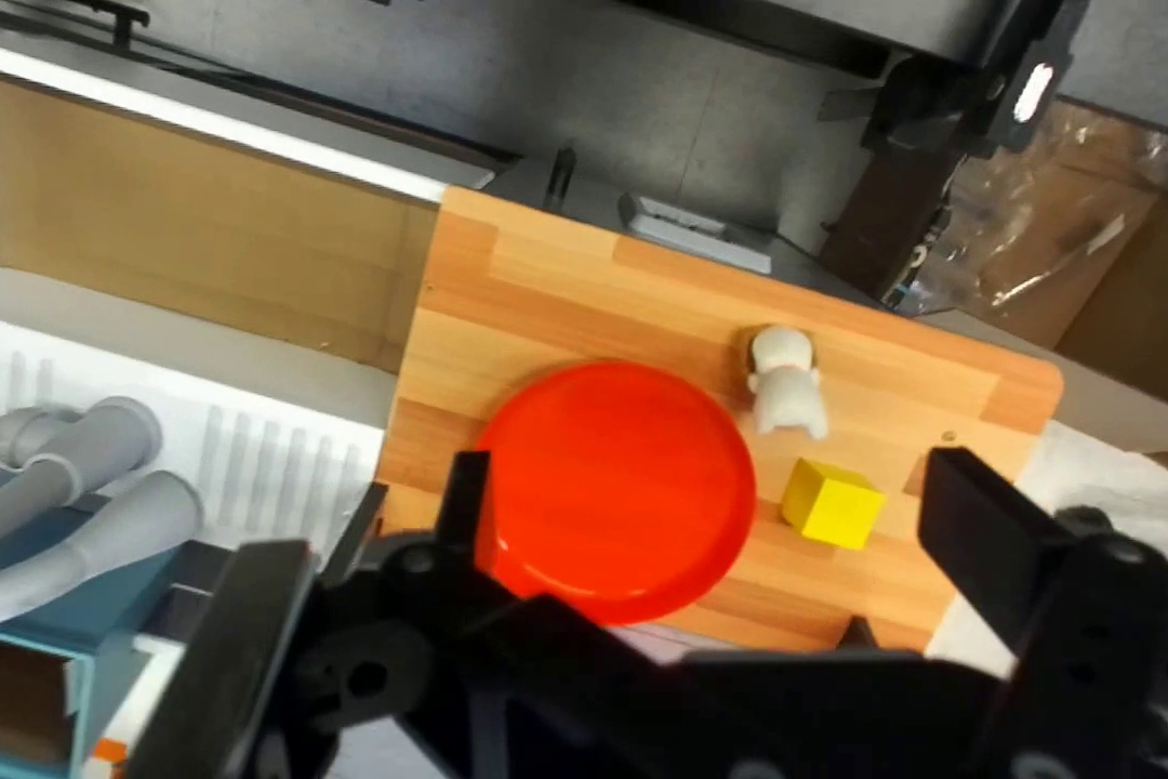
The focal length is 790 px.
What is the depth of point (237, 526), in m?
0.532
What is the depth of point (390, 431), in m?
0.511
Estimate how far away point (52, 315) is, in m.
0.525
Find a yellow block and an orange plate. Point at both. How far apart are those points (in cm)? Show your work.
Yellow block: pixel (834, 501), depth ≈ 49.0 cm
Orange plate: pixel (623, 472), depth ≈ 51.6 cm
Offset across the image ≈ 13.0 cm
Depth offset = 51.6 - 49.0 = 2.6 cm
Total distance = √(offset across the image² + depth offset²) = √(13.0² + 2.6²) = 13.3 cm
